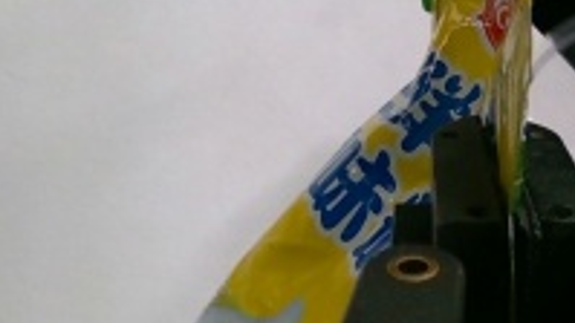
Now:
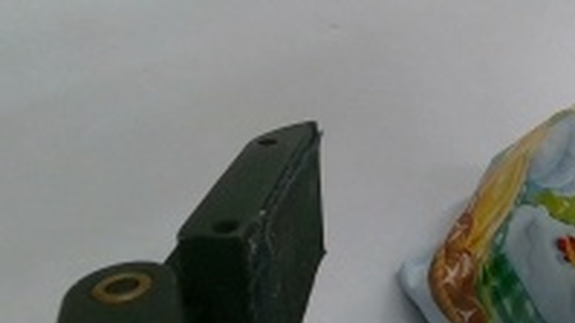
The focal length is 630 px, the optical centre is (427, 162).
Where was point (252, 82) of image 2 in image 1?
out of view
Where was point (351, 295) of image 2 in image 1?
out of view
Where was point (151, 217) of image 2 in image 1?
out of view
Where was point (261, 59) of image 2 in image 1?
out of view
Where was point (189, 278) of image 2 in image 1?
on the gripper
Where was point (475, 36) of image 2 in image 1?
out of view
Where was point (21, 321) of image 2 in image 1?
out of view
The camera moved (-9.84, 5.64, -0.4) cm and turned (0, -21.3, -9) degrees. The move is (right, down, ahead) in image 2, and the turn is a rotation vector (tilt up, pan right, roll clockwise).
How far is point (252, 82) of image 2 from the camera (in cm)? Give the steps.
Match in image 1: out of view, so can't triangulate
Estimated depth ≈ 22.8 cm
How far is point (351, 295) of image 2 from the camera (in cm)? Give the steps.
Match in image 1: out of view, so can't triangulate
Estimated depth ≈ 21.1 cm
